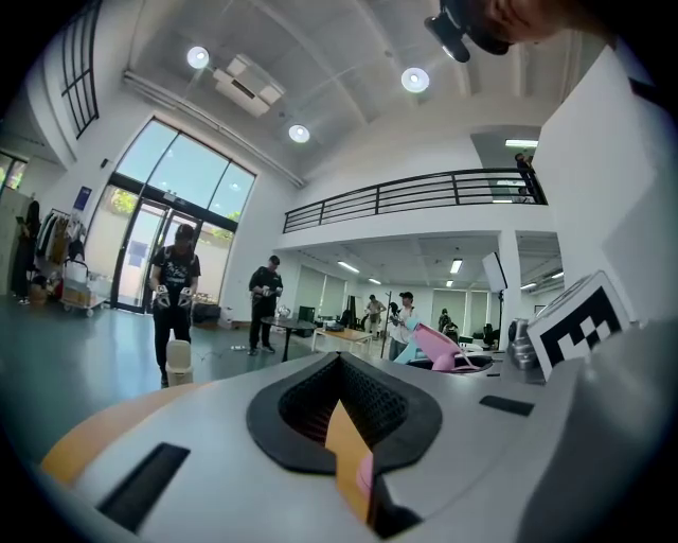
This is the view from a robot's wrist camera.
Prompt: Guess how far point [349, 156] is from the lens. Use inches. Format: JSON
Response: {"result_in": 129.1}

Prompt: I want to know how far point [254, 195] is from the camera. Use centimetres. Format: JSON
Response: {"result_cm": 339.5}

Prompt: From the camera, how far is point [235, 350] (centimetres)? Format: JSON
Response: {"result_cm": 204.4}

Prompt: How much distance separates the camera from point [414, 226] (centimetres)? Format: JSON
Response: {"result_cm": 211.7}

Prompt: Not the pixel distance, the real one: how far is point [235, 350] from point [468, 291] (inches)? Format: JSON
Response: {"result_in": 262.7}

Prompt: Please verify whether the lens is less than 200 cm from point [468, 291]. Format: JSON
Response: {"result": false}

